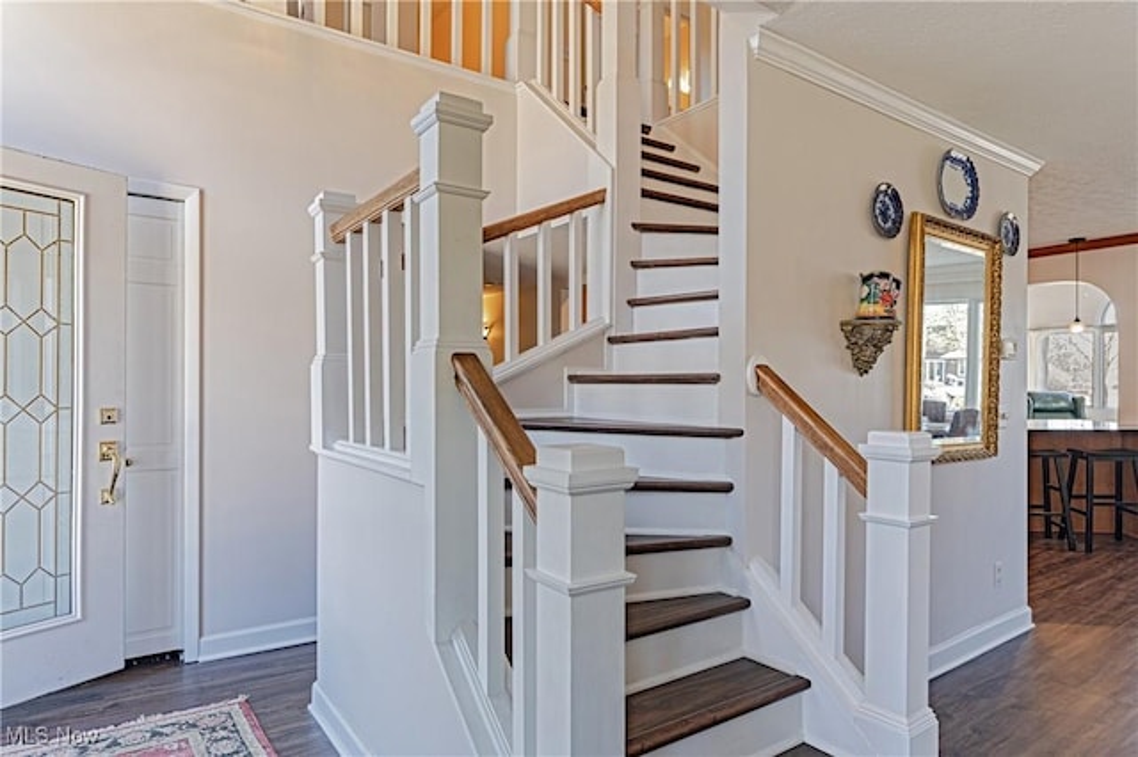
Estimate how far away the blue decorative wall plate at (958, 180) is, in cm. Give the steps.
Opposite edges: (958, 151), (958, 221)
True span ≈ 31.2 cm
Apparent span = 221 - 151 = 70 px
Focal length ≈ 750 px
Depth = focal length * true span / apparent span = 750 * 31.2 / 70 = 334.3 cm
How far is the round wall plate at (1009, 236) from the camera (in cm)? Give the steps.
Opposite edges: (1007, 211), (1011, 256)
True span ≈ 21.8 cm
Apparent span = sqrt((1011 - 1007)^2 + (256 - 211)^2) = 45 px
Depth = focal length * true span / apparent span = 750 * 21.8 / 45 = 363.3 cm
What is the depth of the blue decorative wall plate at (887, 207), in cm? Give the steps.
Opposite edges: (887, 182), (887, 239)
True span ≈ 22.7 cm
Apparent span = 239 - 182 = 57 px
Depth = focal length * true span / apparent span = 750 * 22.7 / 57 = 298.7 cm
